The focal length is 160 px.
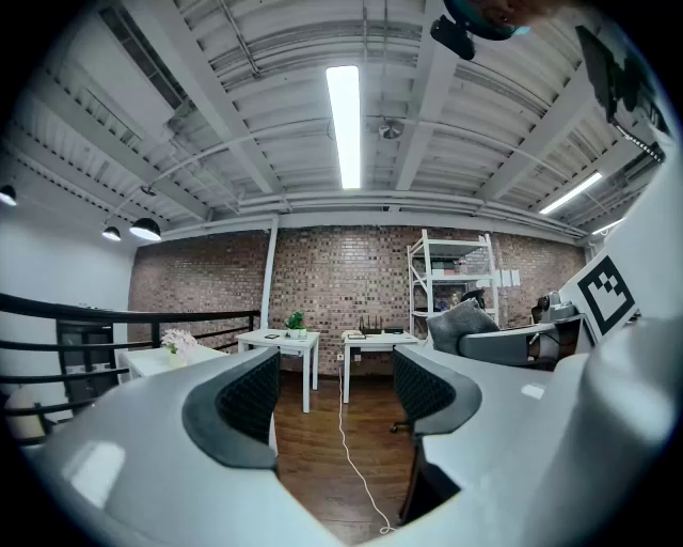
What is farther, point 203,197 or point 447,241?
point 203,197

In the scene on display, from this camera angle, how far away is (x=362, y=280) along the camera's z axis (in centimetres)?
234.5

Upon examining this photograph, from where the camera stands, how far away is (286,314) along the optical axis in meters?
2.311

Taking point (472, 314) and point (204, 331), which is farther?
point (204, 331)

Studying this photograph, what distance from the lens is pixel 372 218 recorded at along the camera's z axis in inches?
99.84

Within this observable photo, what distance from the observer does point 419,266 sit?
231.0 cm

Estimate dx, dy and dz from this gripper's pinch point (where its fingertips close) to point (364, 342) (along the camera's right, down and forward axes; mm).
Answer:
(241, 725, 1474)

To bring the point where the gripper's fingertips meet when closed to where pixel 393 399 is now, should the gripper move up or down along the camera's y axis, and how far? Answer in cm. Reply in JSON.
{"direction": "down", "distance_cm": 144.1}

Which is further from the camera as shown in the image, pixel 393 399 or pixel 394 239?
pixel 394 239

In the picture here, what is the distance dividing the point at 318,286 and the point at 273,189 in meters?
1.596

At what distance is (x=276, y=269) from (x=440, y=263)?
2.329m

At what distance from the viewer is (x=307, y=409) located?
1250 millimetres

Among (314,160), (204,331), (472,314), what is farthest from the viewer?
(204,331)

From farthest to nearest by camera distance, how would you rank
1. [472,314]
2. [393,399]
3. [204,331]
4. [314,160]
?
[204,331] → [314,160] → [393,399] → [472,314]

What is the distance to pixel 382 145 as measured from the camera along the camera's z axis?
5.527 feet

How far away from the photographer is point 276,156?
1.832 m

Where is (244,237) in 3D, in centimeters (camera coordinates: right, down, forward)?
(-175.7, -55.9, 268.2)

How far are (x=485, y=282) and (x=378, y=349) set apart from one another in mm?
2121

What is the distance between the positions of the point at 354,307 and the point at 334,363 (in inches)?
34.30

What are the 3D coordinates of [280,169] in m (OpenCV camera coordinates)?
(-0.888, -1.454, 2.071)

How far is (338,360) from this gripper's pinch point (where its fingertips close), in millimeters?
2360

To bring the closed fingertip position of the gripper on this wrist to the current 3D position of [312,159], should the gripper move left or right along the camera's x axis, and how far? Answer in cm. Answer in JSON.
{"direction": "left", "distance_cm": 39.3}

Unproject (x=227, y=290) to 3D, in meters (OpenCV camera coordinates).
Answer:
(-1.981, 0.387, 2.484)

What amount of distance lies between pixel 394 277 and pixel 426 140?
1.767 m

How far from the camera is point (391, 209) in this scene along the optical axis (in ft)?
8.137

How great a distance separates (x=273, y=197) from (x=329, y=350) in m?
2.360

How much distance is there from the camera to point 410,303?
2152 mm
